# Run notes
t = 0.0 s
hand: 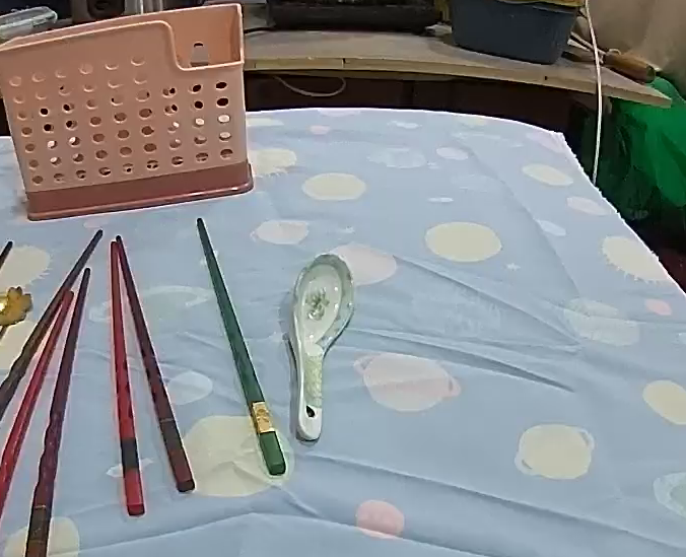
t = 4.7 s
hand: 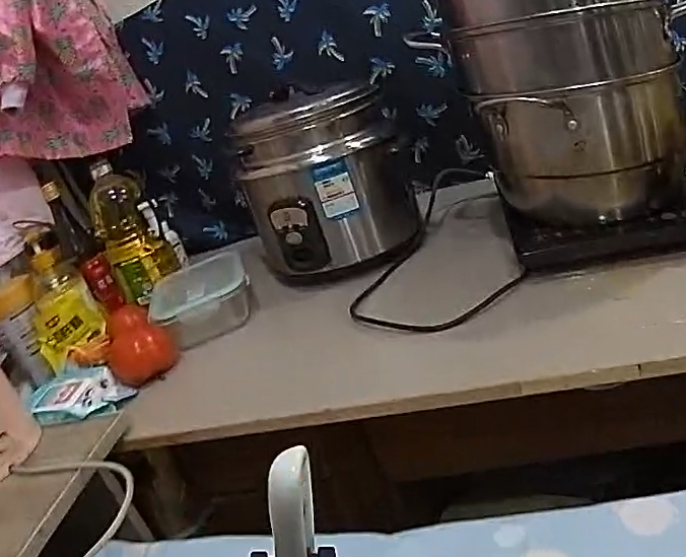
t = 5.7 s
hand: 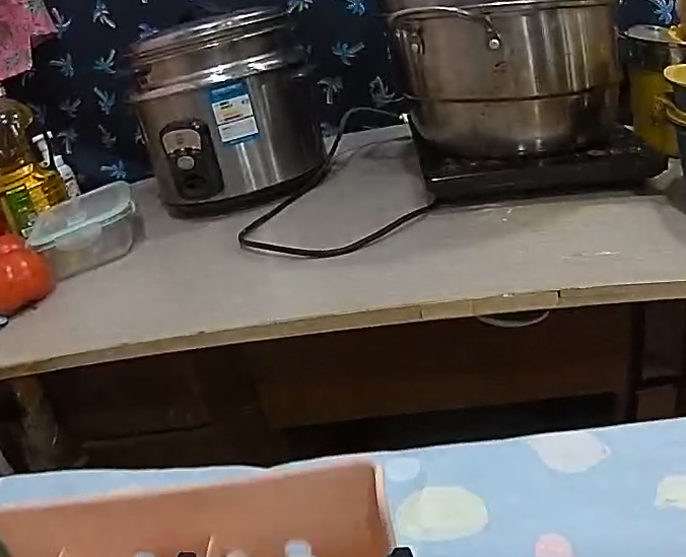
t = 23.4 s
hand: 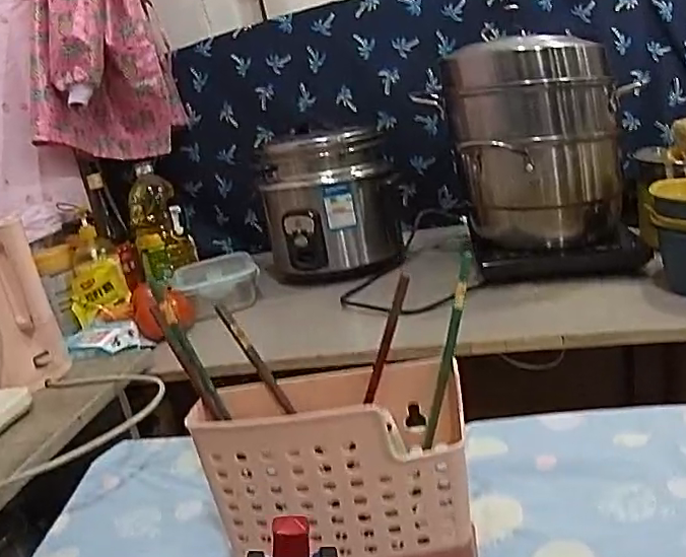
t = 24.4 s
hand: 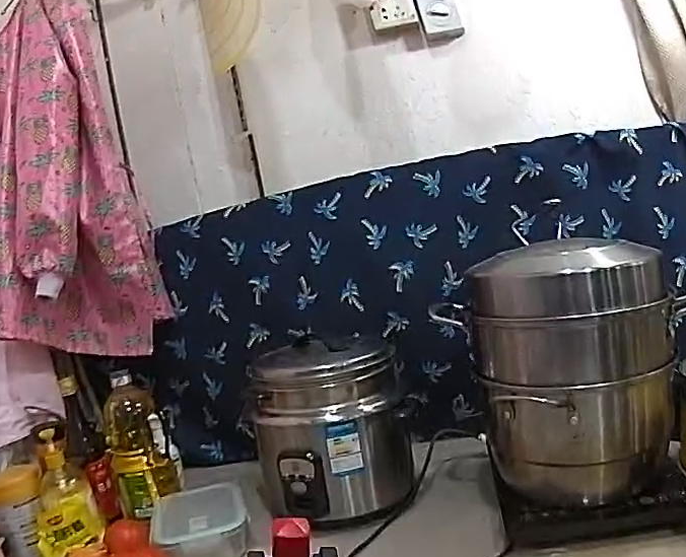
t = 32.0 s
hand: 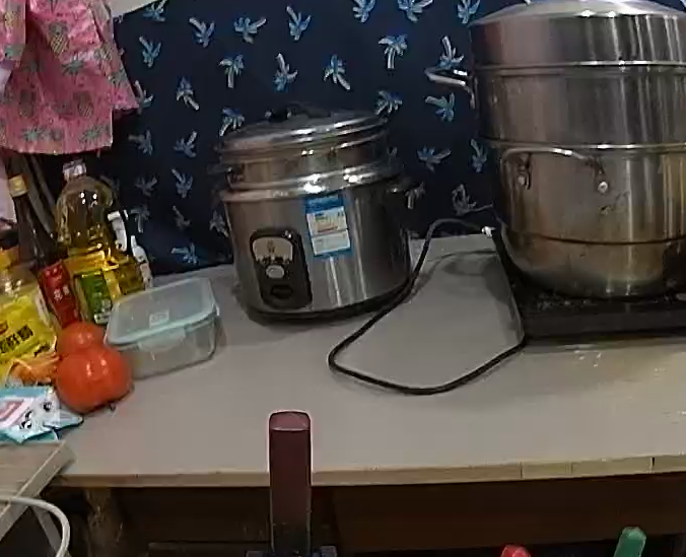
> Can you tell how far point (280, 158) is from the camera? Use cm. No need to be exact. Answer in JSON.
{"estimate_cm": 77}
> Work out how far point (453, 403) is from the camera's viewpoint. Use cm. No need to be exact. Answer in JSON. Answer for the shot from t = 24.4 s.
{"estimate_cm": 117}
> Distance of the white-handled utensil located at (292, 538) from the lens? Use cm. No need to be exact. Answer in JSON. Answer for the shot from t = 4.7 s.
{"estimate_cm": 11}
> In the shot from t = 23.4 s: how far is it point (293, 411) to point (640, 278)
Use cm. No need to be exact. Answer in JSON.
{"estimate_cm": 68}
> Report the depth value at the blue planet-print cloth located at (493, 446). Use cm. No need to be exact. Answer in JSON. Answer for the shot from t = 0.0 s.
{"estimate_cm": 27}
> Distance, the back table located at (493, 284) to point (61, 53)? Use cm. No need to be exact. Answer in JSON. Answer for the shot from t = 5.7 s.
{"estimate_cm": 93}
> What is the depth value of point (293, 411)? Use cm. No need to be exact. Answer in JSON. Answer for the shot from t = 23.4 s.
{"estimate_cm": 45}
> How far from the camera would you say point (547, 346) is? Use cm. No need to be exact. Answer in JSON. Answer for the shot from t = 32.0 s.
{"estimate_cm": 68}
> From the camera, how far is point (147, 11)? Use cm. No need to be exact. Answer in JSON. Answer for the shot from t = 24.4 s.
{"estimate_cm": 128}
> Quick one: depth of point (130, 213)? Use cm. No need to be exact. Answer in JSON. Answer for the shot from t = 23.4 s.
{"estimate_cm": 118}
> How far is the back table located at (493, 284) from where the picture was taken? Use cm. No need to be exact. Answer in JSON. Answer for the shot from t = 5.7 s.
{"estimate_cm": 52}
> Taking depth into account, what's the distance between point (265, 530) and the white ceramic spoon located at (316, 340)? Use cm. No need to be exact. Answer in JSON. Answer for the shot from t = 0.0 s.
{"estimate_cm": 12}
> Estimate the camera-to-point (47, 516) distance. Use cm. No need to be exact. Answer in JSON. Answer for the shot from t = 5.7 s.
{"estimate_cm": 20}
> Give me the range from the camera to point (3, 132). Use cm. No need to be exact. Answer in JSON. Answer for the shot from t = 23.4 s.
{"estimate_cm": 116}
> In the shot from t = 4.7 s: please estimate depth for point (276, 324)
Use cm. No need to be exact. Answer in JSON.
{"estimate_cm": 85}
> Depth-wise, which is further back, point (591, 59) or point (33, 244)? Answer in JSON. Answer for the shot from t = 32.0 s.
{"estimate": "point (33, 244)"}
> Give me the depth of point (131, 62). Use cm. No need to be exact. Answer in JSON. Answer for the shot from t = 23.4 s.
{"estimate_cm": 123}
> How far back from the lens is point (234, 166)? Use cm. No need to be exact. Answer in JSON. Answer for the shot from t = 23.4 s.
{"estimate_cm": 140}
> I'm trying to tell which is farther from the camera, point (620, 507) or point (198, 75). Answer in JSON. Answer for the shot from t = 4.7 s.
{"estimate": "point (198, 75)"}
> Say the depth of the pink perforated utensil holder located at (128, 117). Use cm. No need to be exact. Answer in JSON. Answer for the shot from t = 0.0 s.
{"estimate_cm": 44}
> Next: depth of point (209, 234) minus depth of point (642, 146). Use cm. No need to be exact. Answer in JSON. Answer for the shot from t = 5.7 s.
{"estimate_cm": 11}
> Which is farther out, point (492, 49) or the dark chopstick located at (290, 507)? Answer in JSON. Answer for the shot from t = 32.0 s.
{"estimate": "point (492, 49)"}
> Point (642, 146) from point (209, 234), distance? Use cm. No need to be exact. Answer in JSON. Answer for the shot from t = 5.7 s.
{"estimate_cm": 54}
